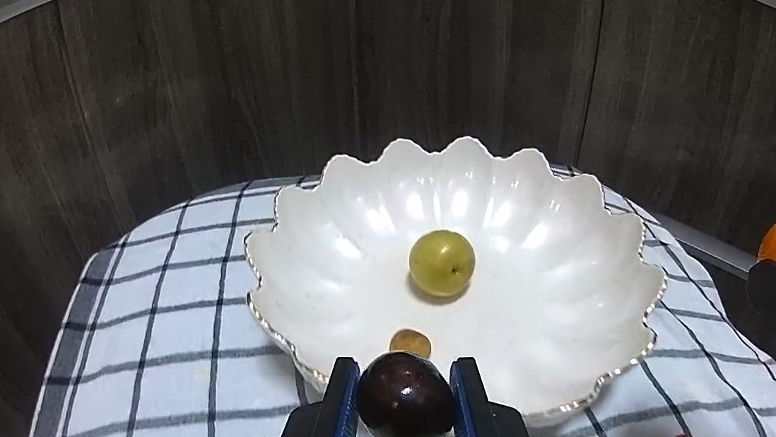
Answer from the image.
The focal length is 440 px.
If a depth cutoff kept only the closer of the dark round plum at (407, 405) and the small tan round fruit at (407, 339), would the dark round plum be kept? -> Yes
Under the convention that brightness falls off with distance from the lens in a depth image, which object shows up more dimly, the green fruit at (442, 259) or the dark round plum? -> The green fruit
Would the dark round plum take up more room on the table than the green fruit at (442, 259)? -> No
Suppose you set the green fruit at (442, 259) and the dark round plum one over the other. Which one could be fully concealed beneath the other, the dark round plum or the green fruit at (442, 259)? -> The dark round plum
